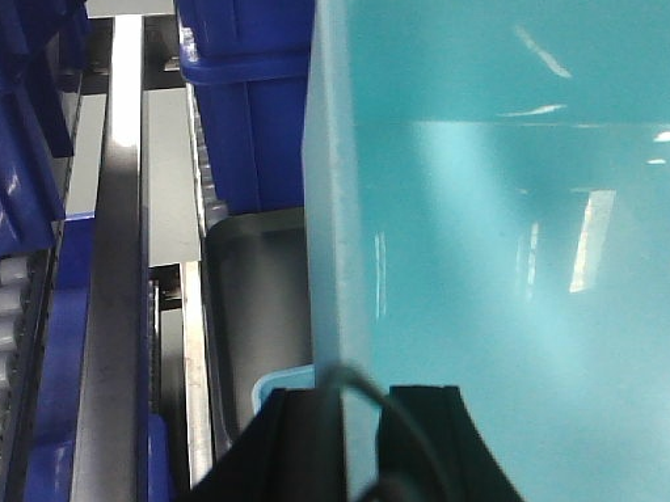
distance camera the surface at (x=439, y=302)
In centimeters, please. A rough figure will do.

I'd say 22 cm.

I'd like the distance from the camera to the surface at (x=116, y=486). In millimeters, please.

Around 380 mm.

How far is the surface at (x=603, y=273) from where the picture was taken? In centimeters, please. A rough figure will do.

I'd say 22 cm.

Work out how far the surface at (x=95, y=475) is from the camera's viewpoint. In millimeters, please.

The camera is 384 mm from the surface at (x=95, y=475).

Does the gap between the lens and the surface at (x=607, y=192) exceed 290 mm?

no

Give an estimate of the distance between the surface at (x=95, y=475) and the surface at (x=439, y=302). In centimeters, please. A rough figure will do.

Just about 26 cm.

